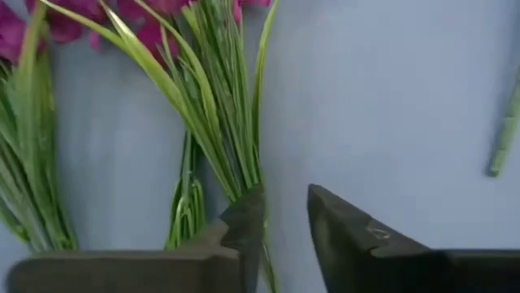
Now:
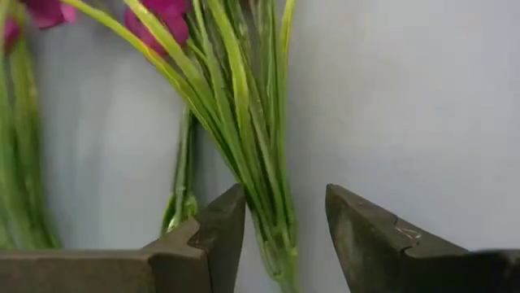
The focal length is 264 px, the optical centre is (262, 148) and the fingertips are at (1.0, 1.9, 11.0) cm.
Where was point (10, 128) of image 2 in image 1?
[32, 128]
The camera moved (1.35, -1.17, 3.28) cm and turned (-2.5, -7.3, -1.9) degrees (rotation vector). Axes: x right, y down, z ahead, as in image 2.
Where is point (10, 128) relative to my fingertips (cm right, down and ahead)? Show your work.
Same point in image 1: (32, 128)
Lens distortion: small
Without the rotation = (32, 128) rotated by (2.5, 7.3, 1.9) degrees = (86, 112)
Shift in x = 86 − 10 = 76 px
Pixels from centre = 86 − 262 = -176 px
Depth = (focal length × move right − pixels from centre × move ahead) ÷ shift = (264 × 1.35 − (-176) × 3.28) ÷ 76 = (356.4 − (-577.28)) ÷ 76 = 933.68 ÷ 76 = 12.3 cm
Right of the camera ≈ -11.9 cm
Down from the camera ≈ -1.0 cm
From the fingertips = (right, down, depth) − fingertips = (-11.9, -1.0, 12.3) − (1.0, 1.9, 11.0) = (-12.9, -2.9, 1.3) cm
Between the fingers? no
